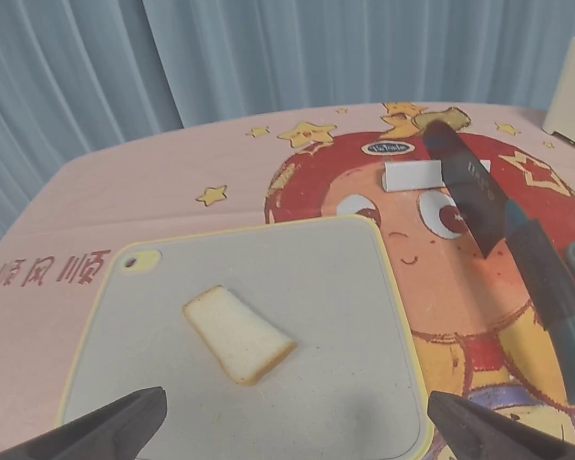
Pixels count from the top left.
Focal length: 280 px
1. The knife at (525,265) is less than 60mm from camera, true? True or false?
False
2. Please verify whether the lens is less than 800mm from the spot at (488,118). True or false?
True
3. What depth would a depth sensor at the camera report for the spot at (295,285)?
It's roughly 197mm from the lens.
